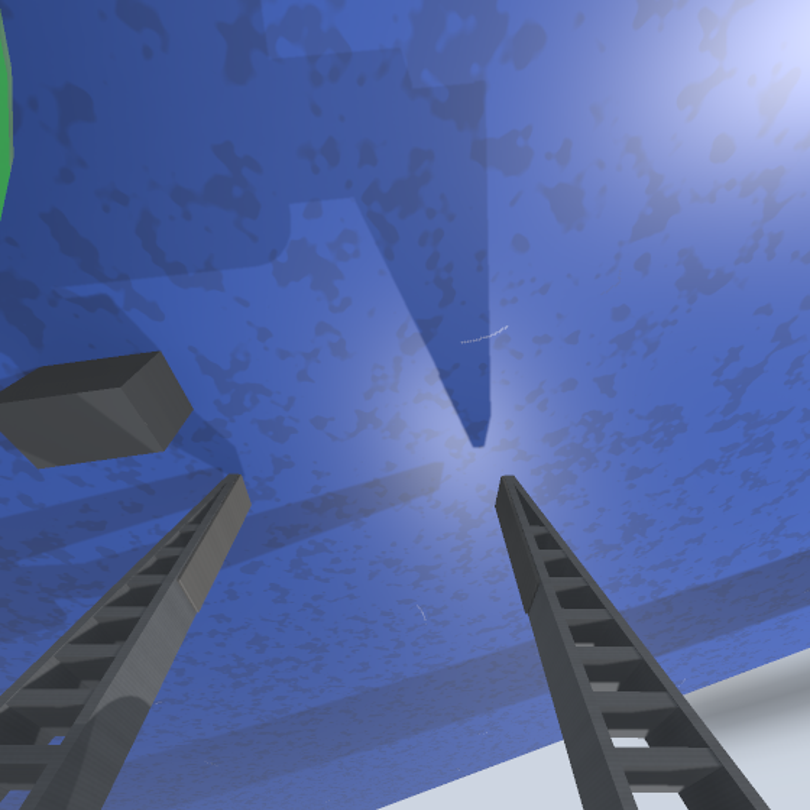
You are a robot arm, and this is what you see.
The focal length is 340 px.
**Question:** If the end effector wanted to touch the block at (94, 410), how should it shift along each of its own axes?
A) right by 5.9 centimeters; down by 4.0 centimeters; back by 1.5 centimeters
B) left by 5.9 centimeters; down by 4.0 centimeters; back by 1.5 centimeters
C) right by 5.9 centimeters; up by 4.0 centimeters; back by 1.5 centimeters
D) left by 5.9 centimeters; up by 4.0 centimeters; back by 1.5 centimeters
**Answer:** D

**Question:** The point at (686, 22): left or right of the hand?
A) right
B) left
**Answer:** A

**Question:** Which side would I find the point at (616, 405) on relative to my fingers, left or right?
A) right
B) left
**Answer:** A

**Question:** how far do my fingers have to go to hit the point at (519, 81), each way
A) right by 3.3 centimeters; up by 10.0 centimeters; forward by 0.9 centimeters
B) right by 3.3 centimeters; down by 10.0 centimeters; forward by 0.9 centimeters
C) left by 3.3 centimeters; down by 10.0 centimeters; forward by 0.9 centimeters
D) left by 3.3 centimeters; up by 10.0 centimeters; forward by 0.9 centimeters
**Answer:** A

